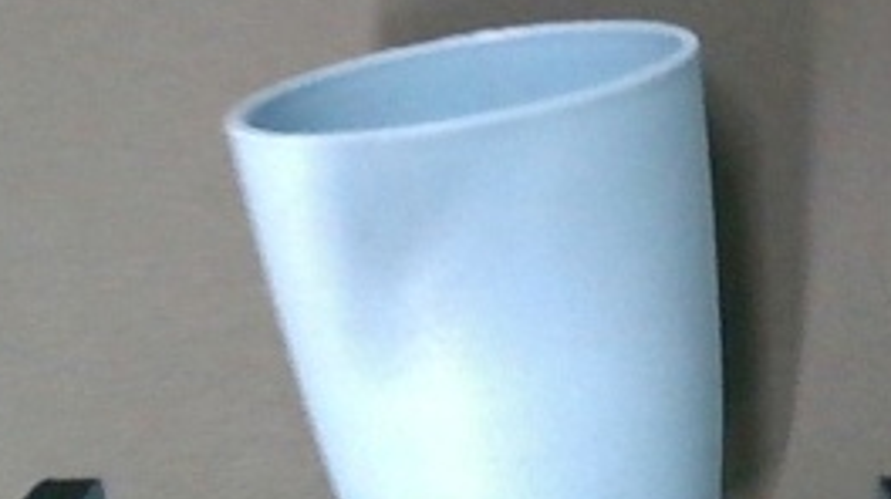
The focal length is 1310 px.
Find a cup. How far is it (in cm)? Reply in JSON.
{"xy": [480, 210], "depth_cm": 21.1}
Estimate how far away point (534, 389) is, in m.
0.220
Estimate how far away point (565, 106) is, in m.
0.212
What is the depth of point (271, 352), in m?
0.274
